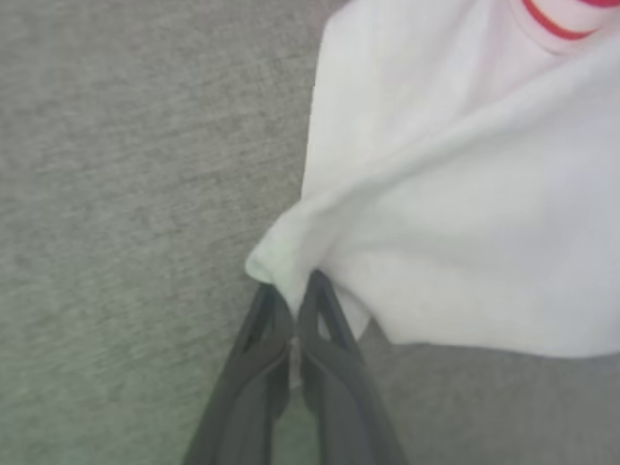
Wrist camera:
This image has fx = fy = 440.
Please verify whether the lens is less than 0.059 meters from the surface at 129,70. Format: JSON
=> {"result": false}
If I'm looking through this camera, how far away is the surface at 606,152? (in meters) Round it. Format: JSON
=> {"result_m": 0.11}
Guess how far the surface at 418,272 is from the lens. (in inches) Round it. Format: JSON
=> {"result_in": 4}
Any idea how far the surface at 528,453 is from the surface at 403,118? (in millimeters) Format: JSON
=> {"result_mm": 86}
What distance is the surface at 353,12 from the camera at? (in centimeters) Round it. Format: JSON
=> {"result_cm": 11}
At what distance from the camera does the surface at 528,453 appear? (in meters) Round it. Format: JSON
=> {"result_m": 0.10}
